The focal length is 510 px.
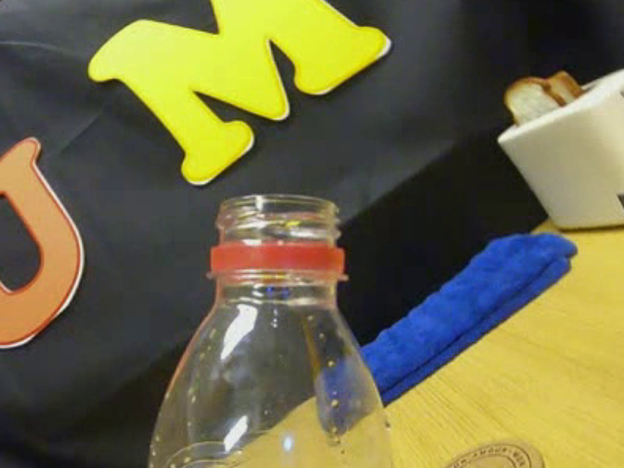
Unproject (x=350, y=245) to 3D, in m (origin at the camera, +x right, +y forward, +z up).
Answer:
(0.048, 0.620, -0.015)

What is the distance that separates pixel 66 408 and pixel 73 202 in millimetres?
335

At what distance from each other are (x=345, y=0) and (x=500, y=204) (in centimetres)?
37.5

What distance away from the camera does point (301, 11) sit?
628mm

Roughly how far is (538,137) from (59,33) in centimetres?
68.6

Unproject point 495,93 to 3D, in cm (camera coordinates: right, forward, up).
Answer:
(24.3, 61.6, 22.2)

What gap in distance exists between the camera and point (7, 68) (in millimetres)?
658

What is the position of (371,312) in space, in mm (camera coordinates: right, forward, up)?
(76, 627, -113)

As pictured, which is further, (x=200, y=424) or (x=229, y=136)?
(x=229, y=136)

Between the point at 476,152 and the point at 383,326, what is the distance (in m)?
0.288

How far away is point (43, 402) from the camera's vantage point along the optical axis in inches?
23.59

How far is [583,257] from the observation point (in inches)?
19.99

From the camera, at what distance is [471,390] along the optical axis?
1.333ft

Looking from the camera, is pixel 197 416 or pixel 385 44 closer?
pixel 197 416

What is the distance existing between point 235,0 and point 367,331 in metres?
0.551

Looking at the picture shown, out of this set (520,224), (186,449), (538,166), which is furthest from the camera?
(520,224)

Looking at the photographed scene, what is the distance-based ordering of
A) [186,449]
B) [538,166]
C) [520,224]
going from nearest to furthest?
[186,449], [538,166], [520,224]

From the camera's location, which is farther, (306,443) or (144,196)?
(144,196)

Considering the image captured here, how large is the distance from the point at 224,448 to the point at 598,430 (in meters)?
0.280

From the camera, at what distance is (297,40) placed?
63.0cm

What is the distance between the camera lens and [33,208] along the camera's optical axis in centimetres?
64.0

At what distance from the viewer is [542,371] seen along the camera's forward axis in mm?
369

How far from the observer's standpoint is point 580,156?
1.561 feet
